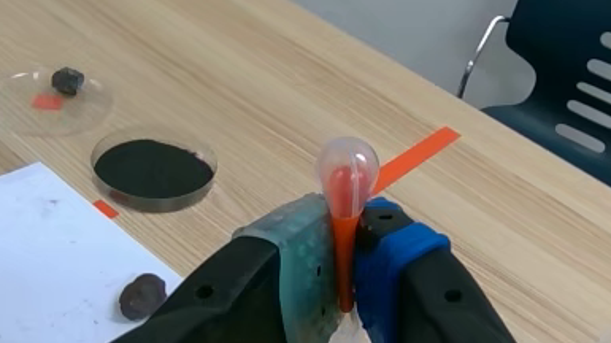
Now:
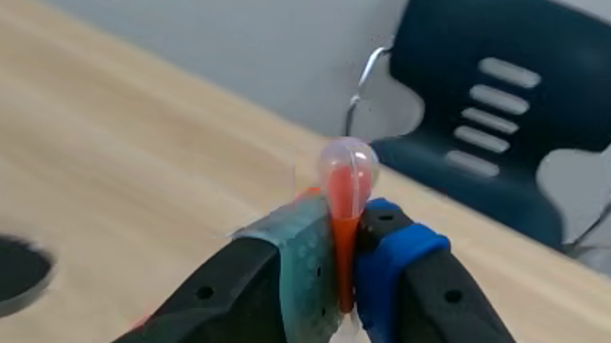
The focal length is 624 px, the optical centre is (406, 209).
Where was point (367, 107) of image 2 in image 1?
[481, 73]
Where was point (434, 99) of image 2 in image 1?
[547, 71]
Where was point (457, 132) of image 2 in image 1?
[569, 105]
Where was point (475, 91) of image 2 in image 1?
[591, 65]
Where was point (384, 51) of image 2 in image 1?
[503, 20]
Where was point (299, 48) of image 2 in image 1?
[420, 12]
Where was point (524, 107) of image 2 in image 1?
out of view
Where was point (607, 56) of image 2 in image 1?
out of view
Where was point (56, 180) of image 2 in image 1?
[215, 104]
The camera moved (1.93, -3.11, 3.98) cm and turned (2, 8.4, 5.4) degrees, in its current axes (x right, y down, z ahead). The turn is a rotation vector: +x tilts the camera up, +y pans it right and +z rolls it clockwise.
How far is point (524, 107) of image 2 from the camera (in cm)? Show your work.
In image 1: out of view, so can't triangulate
Estimated depth ≈ 121.2 cm
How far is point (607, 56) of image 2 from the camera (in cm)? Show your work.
In image 1: out of view, so can't triangulate
Estimated depth ≈ 111.4 cm
